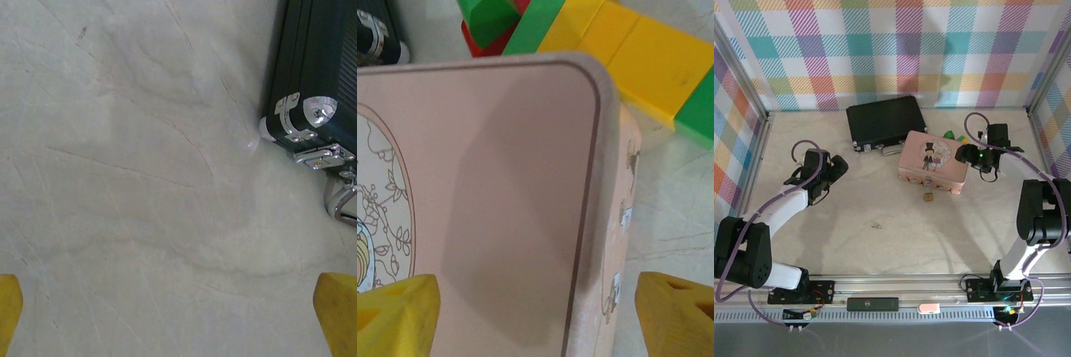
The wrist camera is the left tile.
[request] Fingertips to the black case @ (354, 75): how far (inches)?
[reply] Approx. 8.2 in
